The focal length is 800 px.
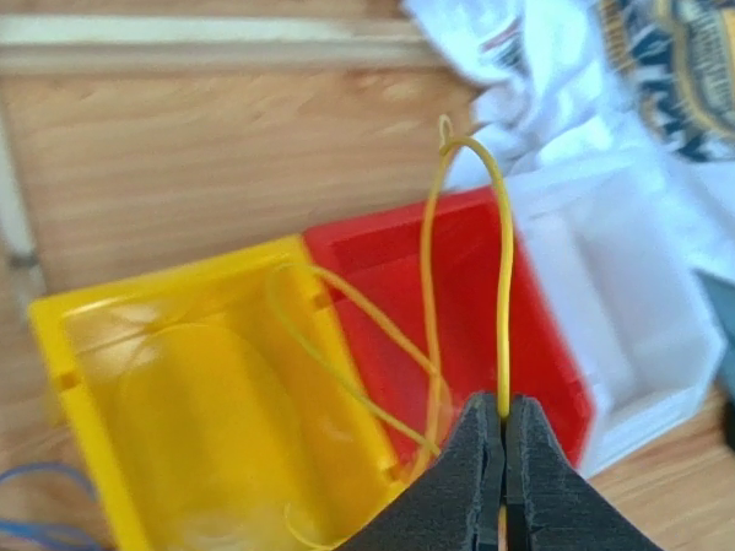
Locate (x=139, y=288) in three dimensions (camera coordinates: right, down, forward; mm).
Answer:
(-94, 6, 357)

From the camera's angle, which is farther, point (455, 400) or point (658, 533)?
point (658, 533)

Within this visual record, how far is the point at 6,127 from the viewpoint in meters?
0.438

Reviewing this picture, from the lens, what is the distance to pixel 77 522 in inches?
15.42

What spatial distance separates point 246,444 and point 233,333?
60mm

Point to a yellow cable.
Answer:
[506, 257]

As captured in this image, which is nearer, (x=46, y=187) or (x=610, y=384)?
(x=46, y=187)

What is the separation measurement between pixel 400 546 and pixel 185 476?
1.158 ft

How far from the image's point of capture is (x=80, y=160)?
1.466 feet

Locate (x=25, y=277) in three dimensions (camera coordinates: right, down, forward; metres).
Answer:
(-0.153, 0.002, 0.395)

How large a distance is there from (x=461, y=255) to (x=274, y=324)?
0.120m

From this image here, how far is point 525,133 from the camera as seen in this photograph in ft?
1.754

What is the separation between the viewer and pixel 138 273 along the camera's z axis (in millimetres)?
439

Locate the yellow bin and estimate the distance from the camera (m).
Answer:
(173, 404), 0.421 m

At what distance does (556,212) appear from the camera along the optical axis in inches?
21.68

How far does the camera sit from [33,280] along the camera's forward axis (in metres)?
0.396

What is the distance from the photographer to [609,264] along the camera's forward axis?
525mm

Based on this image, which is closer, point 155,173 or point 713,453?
point 155,173
